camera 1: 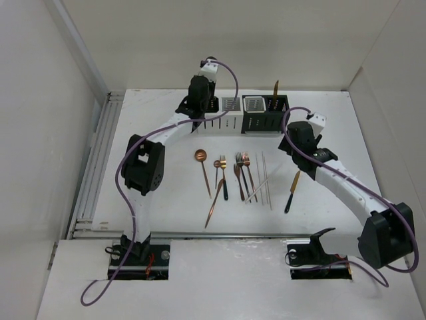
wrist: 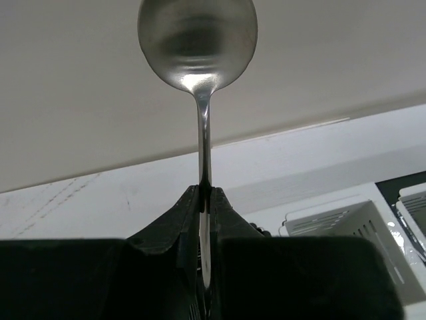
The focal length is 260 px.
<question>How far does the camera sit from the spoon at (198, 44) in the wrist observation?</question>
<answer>About 122 millimeters</answer>
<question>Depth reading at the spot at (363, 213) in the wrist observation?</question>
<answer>About 221 millimeters</answer>
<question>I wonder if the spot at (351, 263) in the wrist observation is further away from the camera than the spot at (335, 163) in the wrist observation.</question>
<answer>No</answer>
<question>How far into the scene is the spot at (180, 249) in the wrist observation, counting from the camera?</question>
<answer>About 67 millimeters</answer>
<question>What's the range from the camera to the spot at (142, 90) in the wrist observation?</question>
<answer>About 295 millimeters</answer>
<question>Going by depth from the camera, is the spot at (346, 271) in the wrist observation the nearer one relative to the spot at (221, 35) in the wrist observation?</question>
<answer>Yes</answer>
